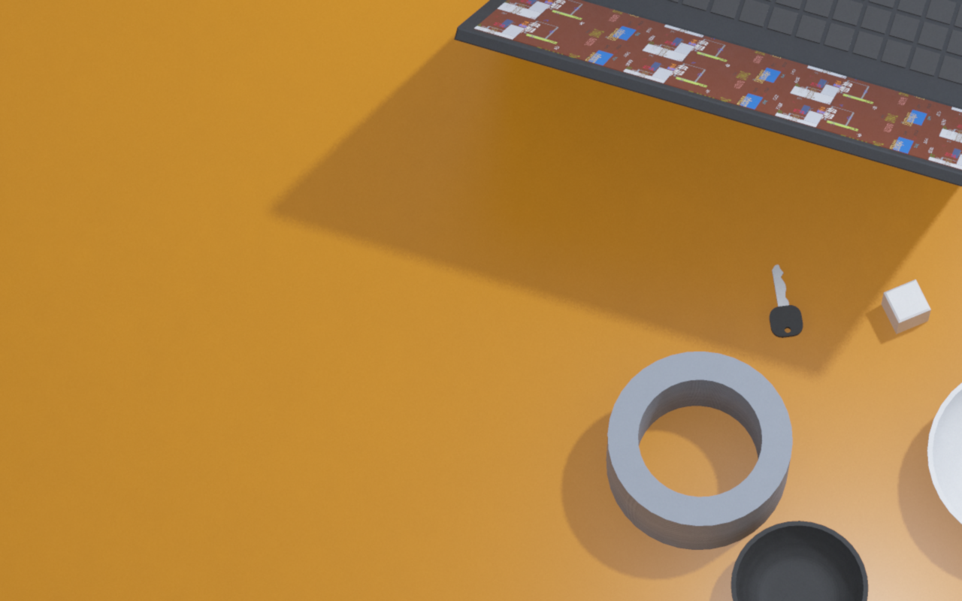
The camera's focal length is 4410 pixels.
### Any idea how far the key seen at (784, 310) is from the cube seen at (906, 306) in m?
0.08

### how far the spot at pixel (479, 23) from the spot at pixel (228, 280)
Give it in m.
0.25

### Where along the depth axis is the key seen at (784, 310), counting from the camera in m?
2.77

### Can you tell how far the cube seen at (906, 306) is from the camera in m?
2.75

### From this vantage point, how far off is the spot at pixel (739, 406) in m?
2.72

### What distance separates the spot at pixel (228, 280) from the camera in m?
2.78

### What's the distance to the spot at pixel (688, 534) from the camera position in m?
2.69

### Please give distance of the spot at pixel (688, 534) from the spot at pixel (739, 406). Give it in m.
0.09

